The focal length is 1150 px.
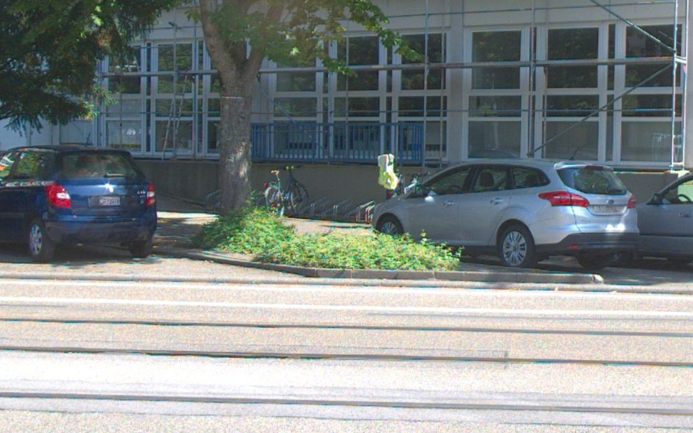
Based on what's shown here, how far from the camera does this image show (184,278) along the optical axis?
14.3 metres

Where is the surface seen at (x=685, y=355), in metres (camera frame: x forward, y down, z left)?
(8.64, 1.03, -2.61)

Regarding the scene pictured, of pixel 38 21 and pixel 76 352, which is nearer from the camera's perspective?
pixel 76 352

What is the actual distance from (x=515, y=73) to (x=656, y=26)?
519 cm

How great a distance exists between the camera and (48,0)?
63.3ft

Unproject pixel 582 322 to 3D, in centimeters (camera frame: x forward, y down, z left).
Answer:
(1058, 95, -220)

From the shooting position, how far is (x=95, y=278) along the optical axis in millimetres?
14331

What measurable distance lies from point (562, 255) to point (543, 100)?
10.3 metres

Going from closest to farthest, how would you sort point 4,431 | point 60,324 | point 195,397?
point 4,431, point 195,397, point 60,324

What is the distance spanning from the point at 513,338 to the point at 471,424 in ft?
10.6

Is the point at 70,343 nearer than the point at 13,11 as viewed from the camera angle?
Yes

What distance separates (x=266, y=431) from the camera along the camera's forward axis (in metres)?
6.19

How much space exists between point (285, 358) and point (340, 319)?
2124 mm

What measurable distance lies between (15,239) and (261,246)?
3.33 metres

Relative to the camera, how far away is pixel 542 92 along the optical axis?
24.5m

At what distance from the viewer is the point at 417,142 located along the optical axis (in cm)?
2465

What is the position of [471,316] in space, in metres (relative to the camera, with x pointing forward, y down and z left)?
(11.09, 0.93, -1.22)

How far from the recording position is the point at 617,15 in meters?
23.4

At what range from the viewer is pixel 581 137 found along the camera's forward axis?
78.9ft

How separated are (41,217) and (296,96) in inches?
528

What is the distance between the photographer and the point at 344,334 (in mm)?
9616

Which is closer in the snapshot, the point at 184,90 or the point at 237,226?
the point at 237,226

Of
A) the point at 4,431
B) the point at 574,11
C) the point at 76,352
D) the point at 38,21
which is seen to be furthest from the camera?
the point at 574,11
